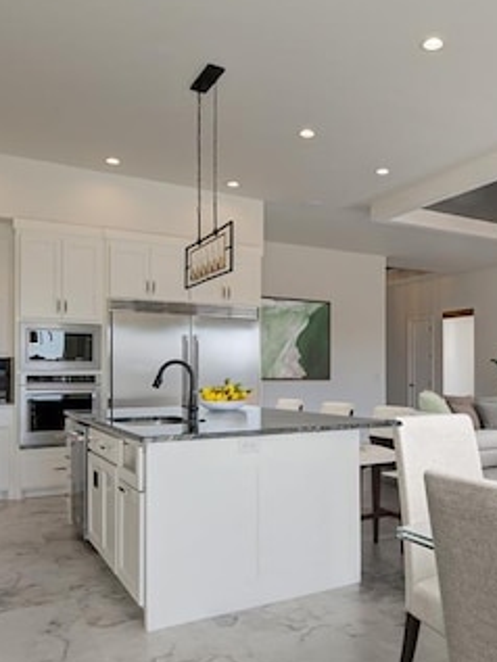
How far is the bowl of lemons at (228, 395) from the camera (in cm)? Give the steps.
Edge pixels: (199, 395), (251, 393)
Physical size ≈ 34.6 cm
Size in pixels = √((251 - 199)² + (395 - 393)²) = 52 px
Focal length ≈ 600 px
Depth = focal length · physical size / size in pixels = 600 · 34.6 / 52 = 399.2 cm
